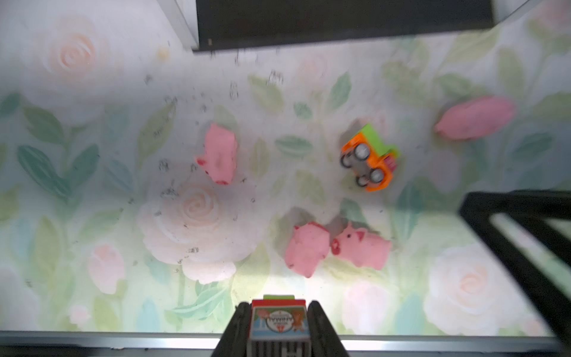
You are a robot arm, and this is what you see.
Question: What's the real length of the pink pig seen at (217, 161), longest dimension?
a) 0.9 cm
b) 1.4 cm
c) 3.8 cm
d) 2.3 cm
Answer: c

